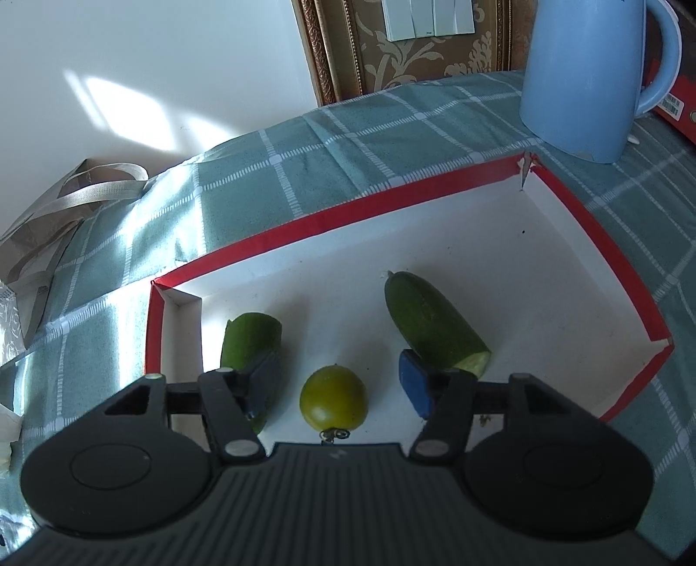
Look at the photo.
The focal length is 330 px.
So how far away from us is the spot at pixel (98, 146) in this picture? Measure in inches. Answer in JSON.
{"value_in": 17}
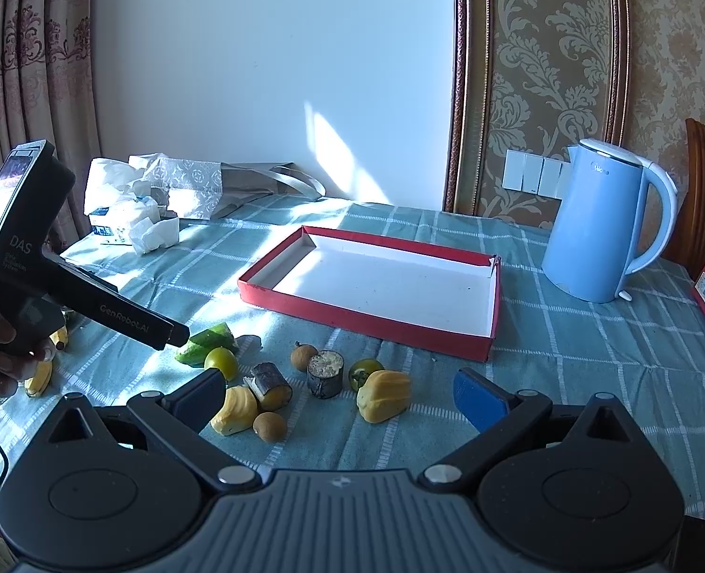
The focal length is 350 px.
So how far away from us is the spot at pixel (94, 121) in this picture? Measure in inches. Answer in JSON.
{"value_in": 38}
